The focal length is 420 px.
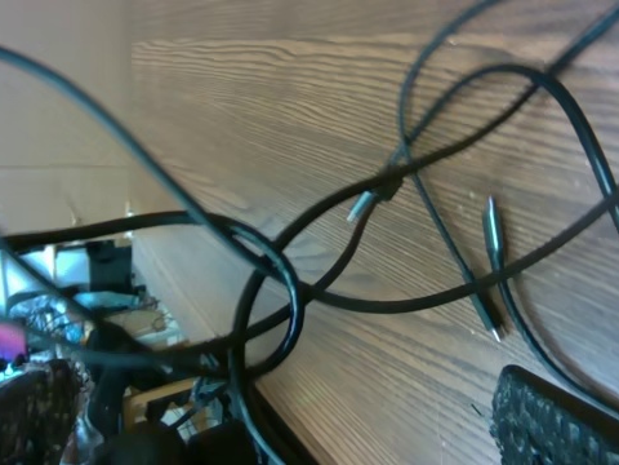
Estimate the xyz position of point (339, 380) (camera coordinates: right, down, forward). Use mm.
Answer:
(25, 124, 354)

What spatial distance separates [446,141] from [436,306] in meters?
0.103

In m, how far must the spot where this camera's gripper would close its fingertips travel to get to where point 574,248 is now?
0.172

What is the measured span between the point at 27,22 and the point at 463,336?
77.2 cm

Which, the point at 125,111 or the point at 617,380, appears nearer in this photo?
the point at 617,380

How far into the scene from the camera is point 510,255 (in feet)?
0.750

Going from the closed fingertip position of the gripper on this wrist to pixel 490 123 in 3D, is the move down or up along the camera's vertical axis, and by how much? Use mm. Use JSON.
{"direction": "up", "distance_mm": 93}

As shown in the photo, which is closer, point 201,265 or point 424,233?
point 424,233

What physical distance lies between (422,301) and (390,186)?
0.260ft

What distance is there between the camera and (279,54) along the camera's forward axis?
37.7cm

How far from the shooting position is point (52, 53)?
67.1cm

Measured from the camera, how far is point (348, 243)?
1.073ft

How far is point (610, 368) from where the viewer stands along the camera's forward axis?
0.197 meters

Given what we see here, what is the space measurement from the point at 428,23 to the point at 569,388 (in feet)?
0.704

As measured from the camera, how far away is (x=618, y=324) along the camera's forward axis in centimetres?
19.3

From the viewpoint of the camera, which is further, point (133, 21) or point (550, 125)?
point (133, 21)

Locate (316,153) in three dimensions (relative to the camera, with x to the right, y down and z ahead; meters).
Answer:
(0.006, -0.066, 0.349)

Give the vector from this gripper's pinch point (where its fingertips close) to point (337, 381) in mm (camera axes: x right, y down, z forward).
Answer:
(27, 92, 262)

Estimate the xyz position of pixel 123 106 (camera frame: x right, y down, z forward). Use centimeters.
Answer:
(-34.7, -23.4, 76.3)

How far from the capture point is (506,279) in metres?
0.230

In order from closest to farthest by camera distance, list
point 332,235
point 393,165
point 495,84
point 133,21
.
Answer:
point 495,84, point 393,165, point 332,235, point 133,21

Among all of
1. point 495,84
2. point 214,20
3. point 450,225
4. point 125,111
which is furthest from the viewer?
point 125,111

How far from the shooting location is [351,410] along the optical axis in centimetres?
34.5

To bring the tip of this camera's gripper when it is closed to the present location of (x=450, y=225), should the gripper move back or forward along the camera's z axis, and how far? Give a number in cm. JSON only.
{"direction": "forward", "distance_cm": 16.1}

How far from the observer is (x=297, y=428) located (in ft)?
1.362

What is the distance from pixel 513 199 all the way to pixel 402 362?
0.137 m

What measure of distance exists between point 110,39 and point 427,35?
0.664 meters
